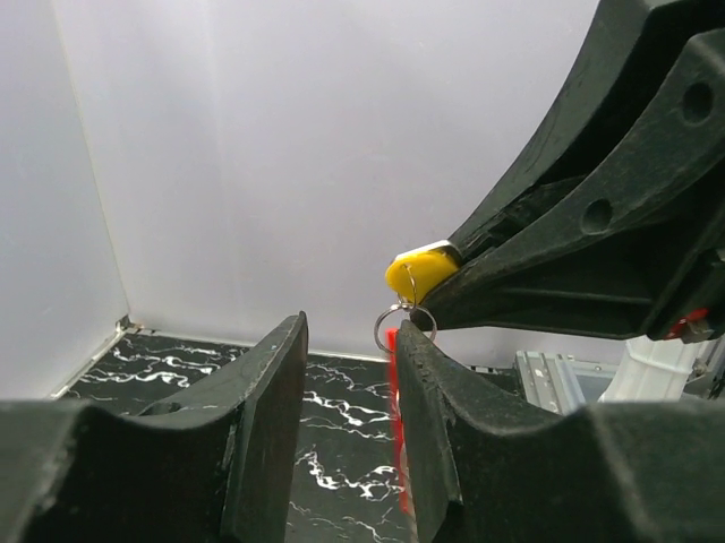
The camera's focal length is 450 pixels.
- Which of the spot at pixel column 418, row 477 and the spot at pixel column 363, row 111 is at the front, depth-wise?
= spot at pixel column 418, row 477
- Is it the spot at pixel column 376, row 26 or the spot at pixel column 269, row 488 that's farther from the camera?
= spot at pixel column 376, row 26
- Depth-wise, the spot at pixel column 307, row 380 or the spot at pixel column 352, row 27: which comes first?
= spot at pixel column 352, row 27
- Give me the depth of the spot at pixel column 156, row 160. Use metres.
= 0.705
